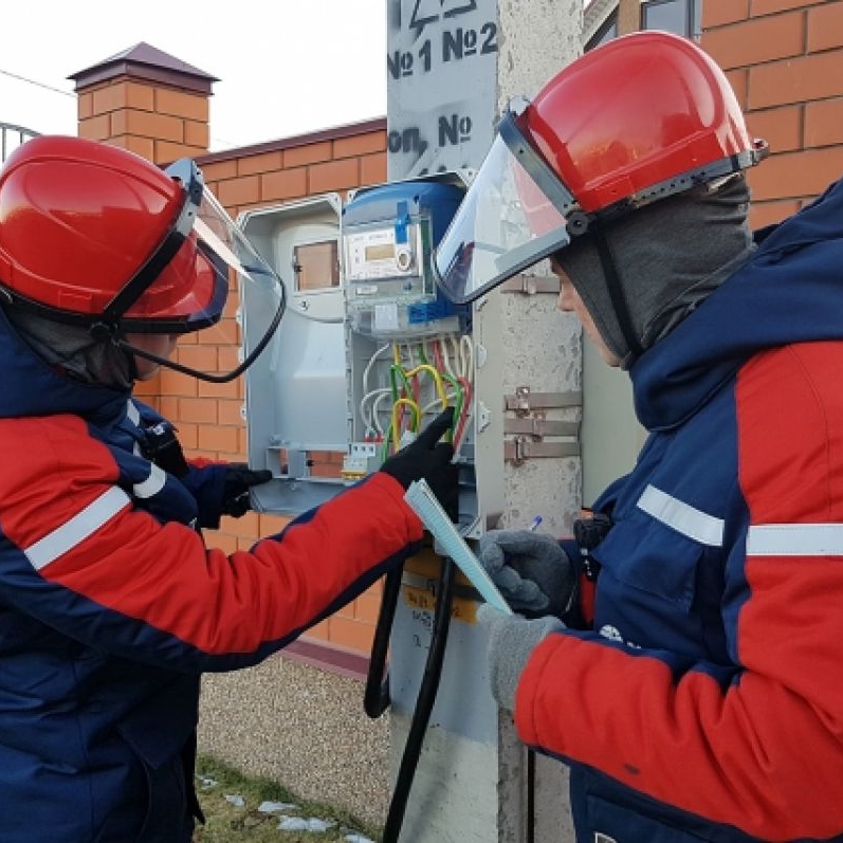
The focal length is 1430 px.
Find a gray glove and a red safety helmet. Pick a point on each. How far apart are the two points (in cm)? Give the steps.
Gray glove: pixel (510, 648), depth ~ 153.0 cm
Red safety helmet: pixel (592, 157), depth ~ 152.3 cm
Offset in the image plane ~ 53.3 cm
Depth offset = 153.0 - 152.3 = 0.7 cm
Total distance = sqrt(offset in the image plane**2 + depth offset**2) = sqrt(53.3**2 + 0.7**2) = 53.3 cm
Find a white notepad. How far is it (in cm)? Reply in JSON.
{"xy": [452, 543], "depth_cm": 169.1}
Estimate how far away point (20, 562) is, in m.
1.740
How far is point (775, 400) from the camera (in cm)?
137.7
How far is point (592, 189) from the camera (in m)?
1.522
